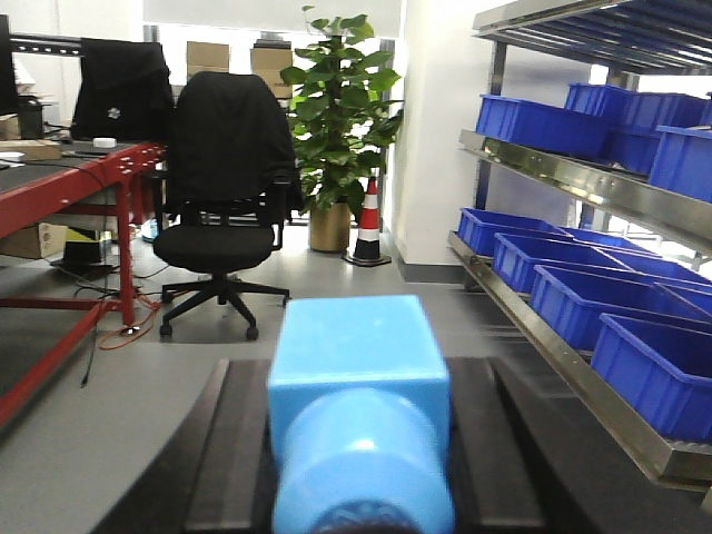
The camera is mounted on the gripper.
**Question:** Which one is more distant from the lens: the spot at (422, 126) or the spot at (55, 193)?
**Answer:** The spot at (422, 126).

**Question:** closest to cam between the light blue block seen at (358, 412) and the spot at (412, 231)?
**Answer:** The light blue block seen at (358, 412).

**Question:** For this image, determine the depth of the spot at (145, 506). [meters]
**Answer:** Roughly 0.07 m.

**Question:** Out of the spot at (166, 191) and the spot at (456, 269), which one is the farther away?
**Answer:** The spot at (456, 269).

**Question:** Depth reading at the spot at (347, 94), in meters?
**Answer:** Roughly 3.20 m.

